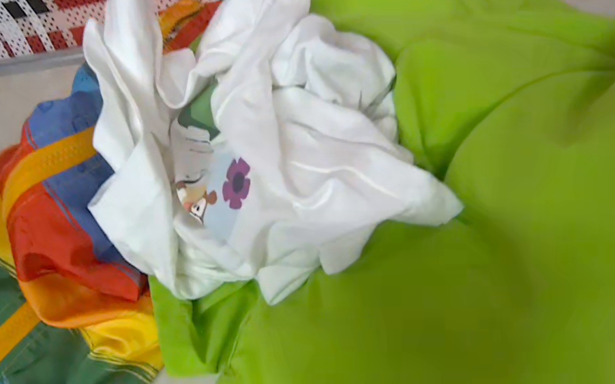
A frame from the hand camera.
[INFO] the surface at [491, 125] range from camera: 220mm.
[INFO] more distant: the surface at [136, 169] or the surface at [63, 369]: The surface at [63, 369].
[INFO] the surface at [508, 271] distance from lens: 195mm.
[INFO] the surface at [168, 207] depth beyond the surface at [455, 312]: 57mm.
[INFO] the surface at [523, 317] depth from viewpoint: 187mm.
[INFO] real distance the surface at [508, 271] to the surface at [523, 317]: 18mm.
